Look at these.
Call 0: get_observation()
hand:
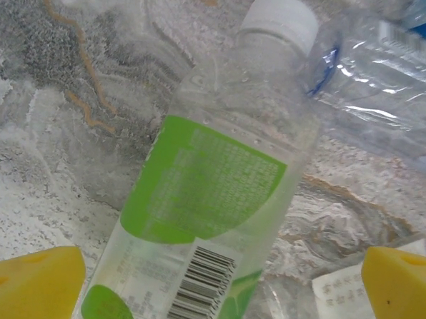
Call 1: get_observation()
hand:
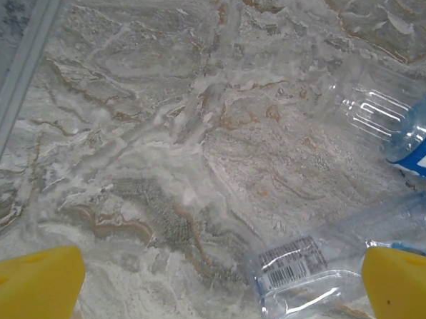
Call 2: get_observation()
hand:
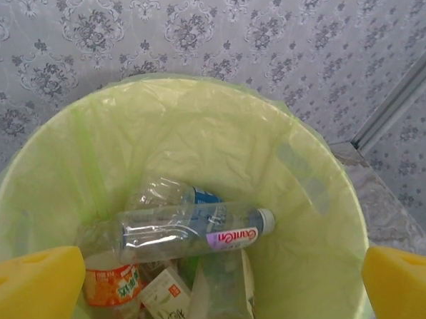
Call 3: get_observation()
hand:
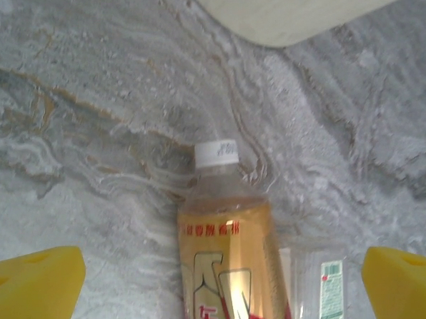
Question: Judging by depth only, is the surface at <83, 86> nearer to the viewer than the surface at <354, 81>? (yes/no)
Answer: Yes

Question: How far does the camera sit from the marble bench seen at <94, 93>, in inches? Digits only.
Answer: 7.5

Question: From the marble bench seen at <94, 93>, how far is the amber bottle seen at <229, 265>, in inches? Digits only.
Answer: 5.6

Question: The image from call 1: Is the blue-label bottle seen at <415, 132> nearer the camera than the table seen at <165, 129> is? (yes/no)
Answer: Yes

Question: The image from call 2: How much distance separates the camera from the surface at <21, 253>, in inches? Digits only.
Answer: 6.9

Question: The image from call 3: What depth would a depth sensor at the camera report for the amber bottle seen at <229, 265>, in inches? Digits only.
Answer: 6.5

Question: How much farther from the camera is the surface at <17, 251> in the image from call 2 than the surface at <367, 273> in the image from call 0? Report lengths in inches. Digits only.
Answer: 3.2

